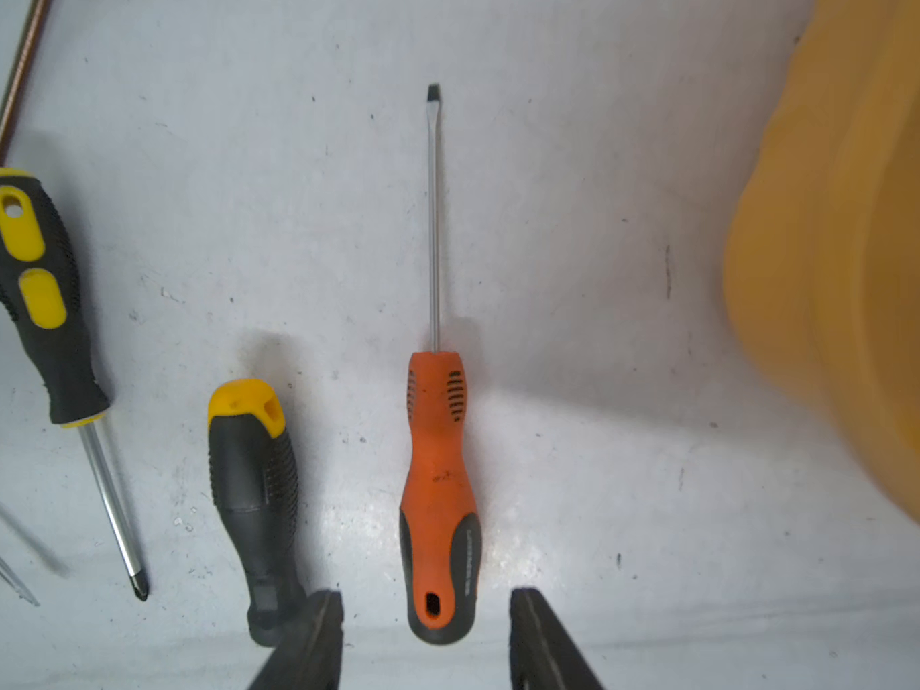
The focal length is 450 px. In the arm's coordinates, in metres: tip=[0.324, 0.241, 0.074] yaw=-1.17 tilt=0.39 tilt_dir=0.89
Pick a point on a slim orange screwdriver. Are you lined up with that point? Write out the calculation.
Slim orange screwdriver: pixel (440, 534)
Going straight down, the gripper lands at: (453, 529)
Offset right in the image ~ -0.004 m
Offset up in the image ~ -0.002 m
Image right, in the arm's axes = (cos(yaw), sin(yaw)) = (cos(-1.17), sin(-1.17)) = (0.390, -0.921)
Image up, in the arm's axes = (-sin(yaw), cos(yaw)) = (0.921, 0.390)
Move = offset right * image right + offset up * image up = -0.004 * (0.390, -0.921) + (-0.002) * (0.921, 0.390) = (-0.003, 0.003) m
Target = tip + move = (0.324, 0.241) + (-0.003, 0.003) = (0.321, 0.244) m
Distance to move = sqrt((-0.003)**2 + 0.003**2) = 0.004 m
Lined up (within 0.02 m)? 0.004 < 0.02, so yes
